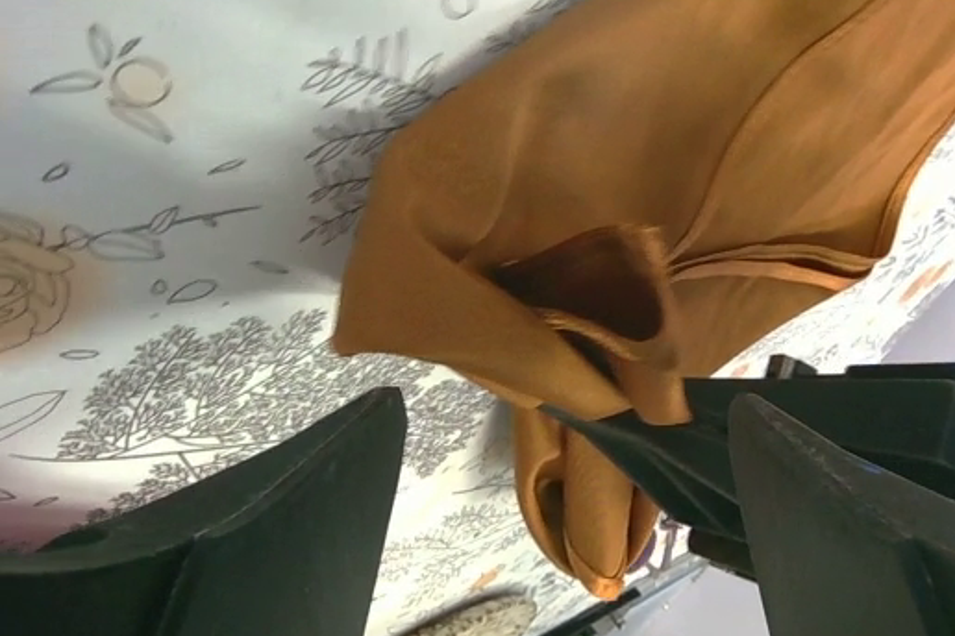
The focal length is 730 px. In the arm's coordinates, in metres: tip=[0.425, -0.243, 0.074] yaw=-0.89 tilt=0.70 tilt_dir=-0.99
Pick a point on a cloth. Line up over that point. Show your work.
Cloth: at (558, 248)
Spot straight below the gripper: (483, 322)
Error right in the picture ≈ 0.029 m
Error up in the picture ≈ -0.005 m (measured parallel to the ground, though from here the point appears above the landing spot)
Picture right, in the arm's axes = (cos(yaw), sin(yaw)) = (cos(-0.89), sin(-0.89)) = (0.629, -0.777)
Picture up, in the arm's axes = (-sin(yaw), cos(yaw)) = (0.777, 0.629)
Move = error right · picture right + error up · picture up = 0.029 · (0.629, -0.777) + (-0.005) · (0.777, 0.629) = (0.014, -0.026) m
Goal = tip + move = (0.425, -0.243) + (0.014, -0.026) = (0.439, -0.269) m
Length of the move = √(0.014² + (-0.026)²) = 0.030 m
Already lined up (within 0.02 m)? 0.030 ≥ 0.02, so no
